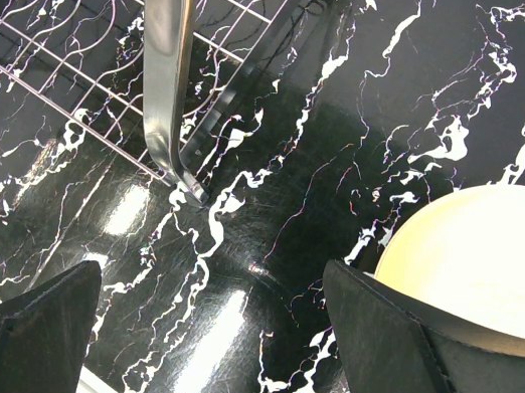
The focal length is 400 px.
Prompt: what sideways move puts the gripper in line with the tan plate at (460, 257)? Give it in inches. A rough figure will do. Return JSON. Count right as positive.
Response: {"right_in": 8}

Prompt: What is the projected distance from the fingertips to the tan plate along the approach direction? Give it in inches. A rough figure will do. Return JSON.
Response: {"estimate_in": 4}

